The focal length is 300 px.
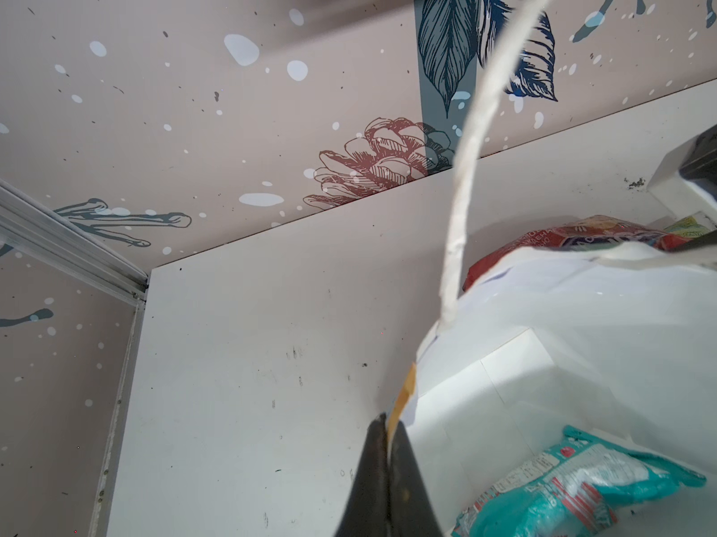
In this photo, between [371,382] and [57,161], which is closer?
[371,382]

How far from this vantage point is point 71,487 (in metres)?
0.42

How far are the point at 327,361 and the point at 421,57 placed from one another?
0.39 m

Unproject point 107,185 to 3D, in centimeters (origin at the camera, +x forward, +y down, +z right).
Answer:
(43.8, -10.5, -33.5)

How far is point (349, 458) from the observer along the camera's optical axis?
341 millimetres

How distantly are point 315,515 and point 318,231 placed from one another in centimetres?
35.0

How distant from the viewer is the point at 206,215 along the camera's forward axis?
20.02 inches

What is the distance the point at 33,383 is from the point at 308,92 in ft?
1.59

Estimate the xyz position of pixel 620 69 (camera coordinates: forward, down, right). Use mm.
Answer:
(440, -298, 420)

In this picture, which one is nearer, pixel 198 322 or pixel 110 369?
pixel 198 322

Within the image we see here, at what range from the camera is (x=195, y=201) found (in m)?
0.48

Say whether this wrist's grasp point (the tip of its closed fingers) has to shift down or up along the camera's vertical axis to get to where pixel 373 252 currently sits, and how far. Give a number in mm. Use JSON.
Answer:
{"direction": "up", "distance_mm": 72}

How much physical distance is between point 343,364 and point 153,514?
25.8 cm

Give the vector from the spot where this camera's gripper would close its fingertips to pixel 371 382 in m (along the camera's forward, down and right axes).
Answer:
(0.277, 0.083, 0.009)

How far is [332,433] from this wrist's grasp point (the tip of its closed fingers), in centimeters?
29.5

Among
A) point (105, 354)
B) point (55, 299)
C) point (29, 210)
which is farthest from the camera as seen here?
point (105, 354)

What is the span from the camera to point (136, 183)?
1.458ft

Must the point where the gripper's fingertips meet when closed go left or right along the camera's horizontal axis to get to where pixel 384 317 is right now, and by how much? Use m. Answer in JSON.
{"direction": "right", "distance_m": 0.029}

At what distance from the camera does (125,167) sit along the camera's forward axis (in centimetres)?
42.3

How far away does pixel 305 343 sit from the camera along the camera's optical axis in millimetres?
419

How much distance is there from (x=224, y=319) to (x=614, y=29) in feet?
2.26

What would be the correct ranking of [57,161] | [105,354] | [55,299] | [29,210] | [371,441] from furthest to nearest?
[105,354] → [55,299] → [29,210] → [57,161] → [371,441]

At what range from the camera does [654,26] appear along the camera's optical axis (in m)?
0.40

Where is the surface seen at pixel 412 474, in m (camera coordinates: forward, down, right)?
(0.071, 0.045, 0.013)

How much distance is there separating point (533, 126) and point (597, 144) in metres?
0.10

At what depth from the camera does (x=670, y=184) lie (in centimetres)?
14.5

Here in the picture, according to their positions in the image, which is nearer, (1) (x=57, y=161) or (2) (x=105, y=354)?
(1) (x=57, y=161)
